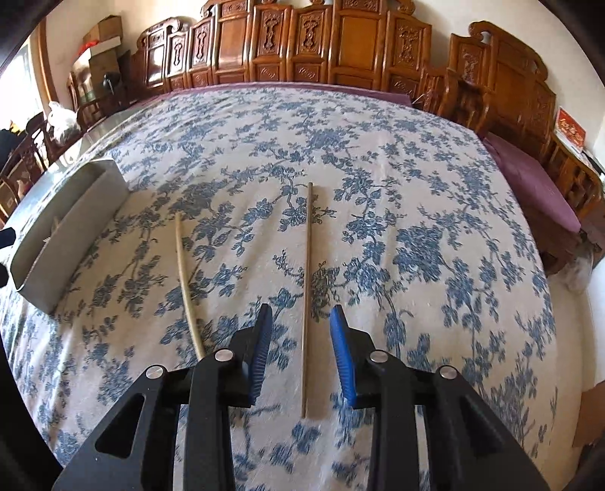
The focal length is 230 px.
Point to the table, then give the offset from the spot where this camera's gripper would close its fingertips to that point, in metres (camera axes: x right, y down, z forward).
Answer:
(340, 150), offset (0.051, -0.175, 0.156)

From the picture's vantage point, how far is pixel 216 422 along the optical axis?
0.047 metres

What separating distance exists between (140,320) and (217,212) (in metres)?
0.125

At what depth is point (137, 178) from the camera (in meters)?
0.268

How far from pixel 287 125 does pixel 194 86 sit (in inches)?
53.62

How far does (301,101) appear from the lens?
0.423 metres

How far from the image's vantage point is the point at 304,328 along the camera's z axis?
150mm

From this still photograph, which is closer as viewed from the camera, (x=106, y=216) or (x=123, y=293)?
(x=123, y=293)

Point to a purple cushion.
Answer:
(529,177)

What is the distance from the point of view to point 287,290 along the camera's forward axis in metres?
0.167

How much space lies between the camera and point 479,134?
1.495 ft

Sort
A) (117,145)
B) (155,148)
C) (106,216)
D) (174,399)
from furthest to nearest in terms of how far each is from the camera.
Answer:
1. (117,145)
2. (155,148)
3. (106,216)
4. (174,399)

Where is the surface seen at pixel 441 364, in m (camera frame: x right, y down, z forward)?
(0.100, 0.078, 0.130)

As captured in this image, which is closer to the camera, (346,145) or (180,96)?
(346,145)

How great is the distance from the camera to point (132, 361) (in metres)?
0.129

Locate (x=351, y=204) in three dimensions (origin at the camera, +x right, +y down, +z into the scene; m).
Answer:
(0.049, -0.050, 0.222)

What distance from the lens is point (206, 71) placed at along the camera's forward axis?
1027 mm

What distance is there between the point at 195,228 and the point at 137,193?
0.447 ft

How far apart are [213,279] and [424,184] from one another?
0.834 ft
